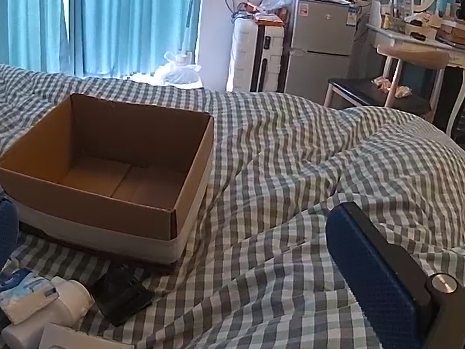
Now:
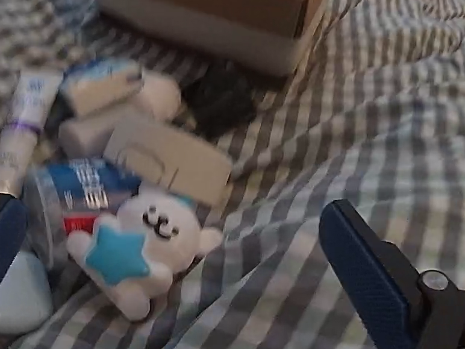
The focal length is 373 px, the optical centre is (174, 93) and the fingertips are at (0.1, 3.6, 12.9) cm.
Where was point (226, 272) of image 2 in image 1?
out of view
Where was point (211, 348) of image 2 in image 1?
out of view
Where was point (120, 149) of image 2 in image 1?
[49, 348]
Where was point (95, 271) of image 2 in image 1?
out of view
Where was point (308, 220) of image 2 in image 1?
out of view
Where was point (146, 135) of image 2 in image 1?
[64, 339]
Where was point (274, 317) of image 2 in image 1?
out of view
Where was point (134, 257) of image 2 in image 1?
out of view
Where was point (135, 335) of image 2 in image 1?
out of view
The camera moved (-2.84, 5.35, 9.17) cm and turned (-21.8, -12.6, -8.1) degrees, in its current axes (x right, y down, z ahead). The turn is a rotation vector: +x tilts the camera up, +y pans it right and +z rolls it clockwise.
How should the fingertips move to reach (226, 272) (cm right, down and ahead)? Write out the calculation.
Match in image 1: out of view, so can't triangulate
Estimated depth ~ 15.6 cm
Right of the camera ~ 2.4 cm
Down from the camera ~ 8.2 cm
Offset = (right, down, depth) - fingertips = (2.4, 8.2, 15.6) - (0.1, 3.6, 12.9) = (2.3, 4.6, 2.7) cm
Between the fingers? no
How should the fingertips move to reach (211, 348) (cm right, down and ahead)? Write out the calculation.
Match in image 1: out of view, so can't triangulate
Estimated depth ~ 11.8 cm
Right of the camera ~ 1.4 cm
Down from the camera ~ 9.8 cm
Offset = (right, down, depth) - fingertips = (1.4, 9.8, 11.8) - (0.1, 3.6, 12.9) = (1.3, 6.2, -1.1) cm
Between the fingers? no
